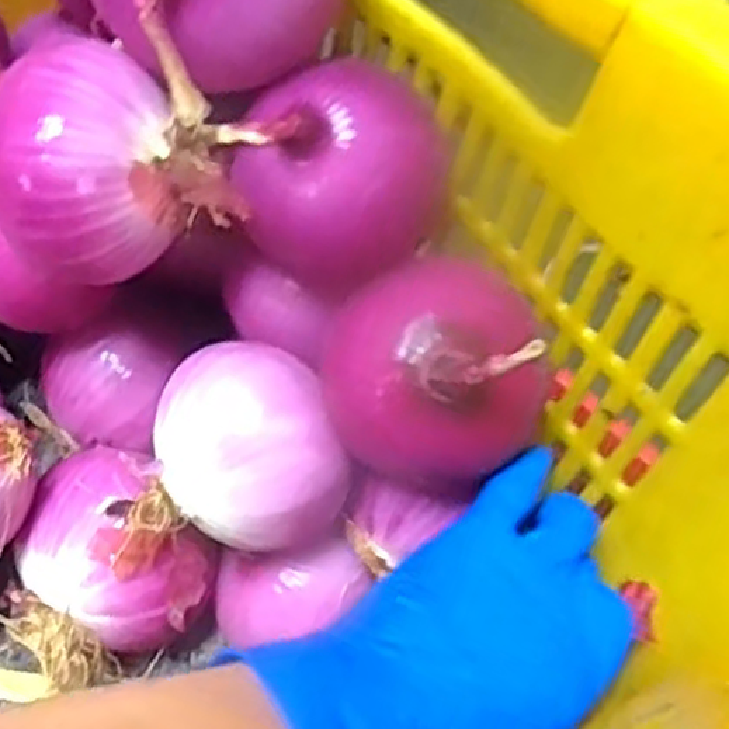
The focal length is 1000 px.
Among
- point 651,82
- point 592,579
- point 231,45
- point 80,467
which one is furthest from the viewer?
point 80,467

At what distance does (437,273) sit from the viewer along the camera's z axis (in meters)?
0.349

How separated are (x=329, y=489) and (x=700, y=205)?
0.159 m

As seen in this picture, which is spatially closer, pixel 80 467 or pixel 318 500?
pixel 318 500

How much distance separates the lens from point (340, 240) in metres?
0.349

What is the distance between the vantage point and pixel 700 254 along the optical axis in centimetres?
29.9

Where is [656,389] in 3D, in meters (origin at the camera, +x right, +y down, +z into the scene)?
(0.094, 0.009, 0.340)

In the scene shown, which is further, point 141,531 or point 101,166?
point 141,531

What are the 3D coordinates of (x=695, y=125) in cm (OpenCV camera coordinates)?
(8.6, -6.2, 27.8)

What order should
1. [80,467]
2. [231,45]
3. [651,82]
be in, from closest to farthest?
[651,82]
[231,45]
[80,467]

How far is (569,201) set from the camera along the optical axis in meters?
0.331

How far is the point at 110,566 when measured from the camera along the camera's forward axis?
0.385 metres

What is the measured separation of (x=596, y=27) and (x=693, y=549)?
0.588 feet

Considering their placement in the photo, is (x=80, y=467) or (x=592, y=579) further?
(x=80, y=467)

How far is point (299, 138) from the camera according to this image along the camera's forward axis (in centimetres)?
32.7

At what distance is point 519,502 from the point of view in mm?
362

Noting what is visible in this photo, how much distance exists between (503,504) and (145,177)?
168 millimetres

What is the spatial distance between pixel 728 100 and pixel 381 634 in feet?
0.600

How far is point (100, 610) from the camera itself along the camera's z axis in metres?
0.389

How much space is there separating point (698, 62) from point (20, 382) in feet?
1.071

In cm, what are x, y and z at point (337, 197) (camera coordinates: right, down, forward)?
(-1.0, -5.5, 33.9)

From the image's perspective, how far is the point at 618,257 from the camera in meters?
0.326

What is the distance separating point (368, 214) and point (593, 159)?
77mm
